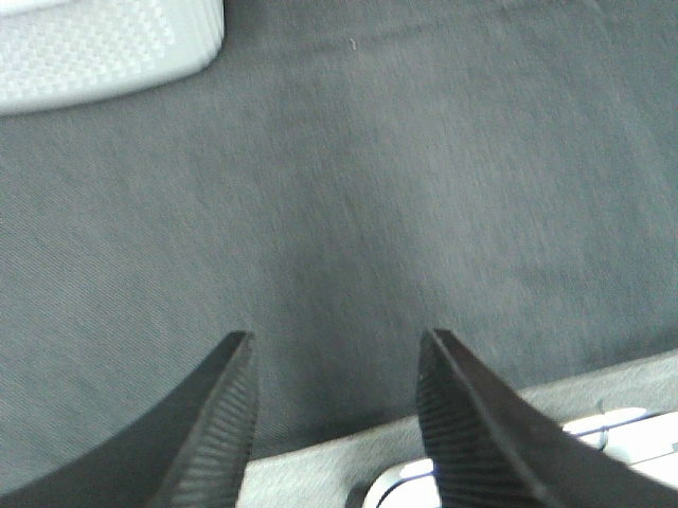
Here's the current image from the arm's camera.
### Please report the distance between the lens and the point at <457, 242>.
around 30.5 cm

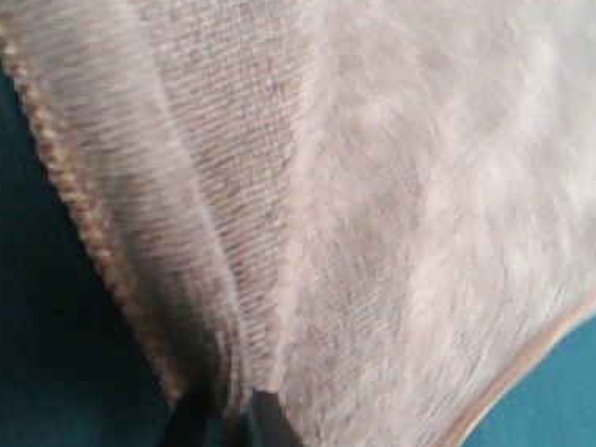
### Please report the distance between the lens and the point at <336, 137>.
around 15.2 cm

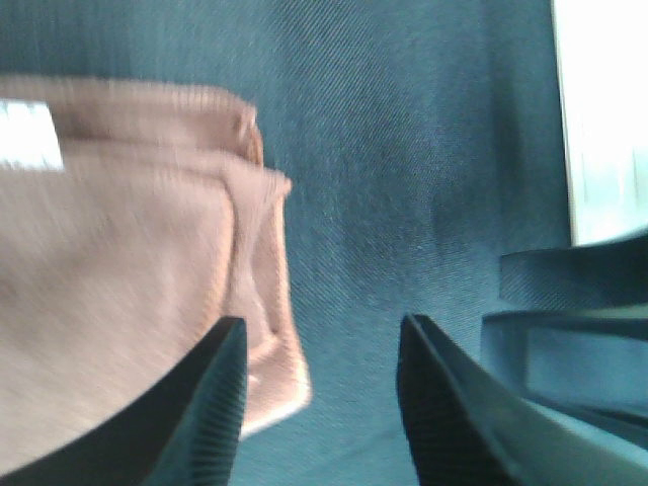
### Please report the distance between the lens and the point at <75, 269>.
around 17.5 cm

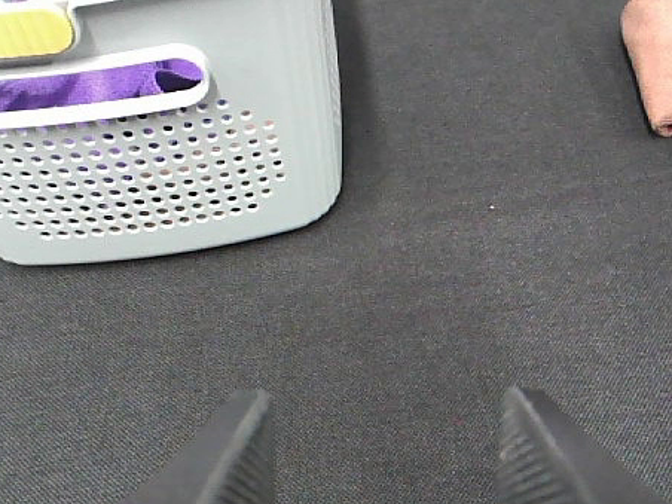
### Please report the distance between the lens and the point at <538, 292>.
around 42.6 cm

